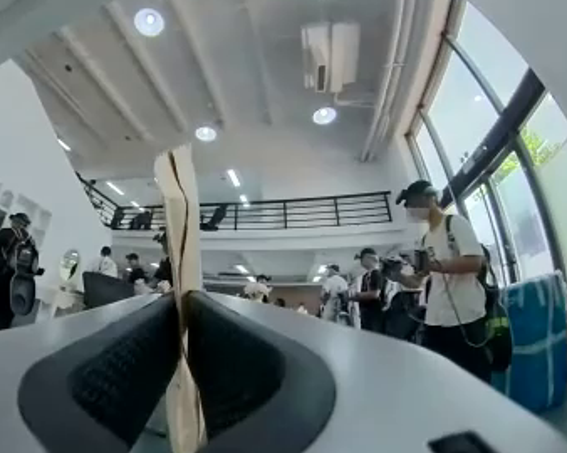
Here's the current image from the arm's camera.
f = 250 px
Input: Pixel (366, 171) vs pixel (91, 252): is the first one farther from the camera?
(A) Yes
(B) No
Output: A
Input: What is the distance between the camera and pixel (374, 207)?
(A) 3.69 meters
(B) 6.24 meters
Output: B
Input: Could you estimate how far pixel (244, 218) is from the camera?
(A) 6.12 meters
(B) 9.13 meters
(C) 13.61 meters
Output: A
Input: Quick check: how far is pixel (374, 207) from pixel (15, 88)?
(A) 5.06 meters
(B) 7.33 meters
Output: B
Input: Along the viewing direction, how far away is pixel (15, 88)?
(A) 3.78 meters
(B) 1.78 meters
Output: B
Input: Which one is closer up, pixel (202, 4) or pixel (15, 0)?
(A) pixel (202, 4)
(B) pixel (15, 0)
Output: B
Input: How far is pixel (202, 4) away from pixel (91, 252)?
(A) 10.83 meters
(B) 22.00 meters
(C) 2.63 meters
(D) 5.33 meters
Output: D
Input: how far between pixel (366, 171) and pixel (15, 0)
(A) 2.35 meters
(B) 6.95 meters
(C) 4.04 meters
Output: B
